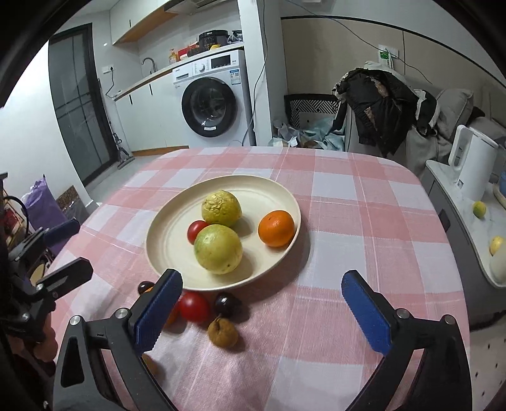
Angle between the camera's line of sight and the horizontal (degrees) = 37
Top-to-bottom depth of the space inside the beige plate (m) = 0.022
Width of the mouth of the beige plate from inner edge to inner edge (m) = 0.182
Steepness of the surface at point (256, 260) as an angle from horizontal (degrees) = 6
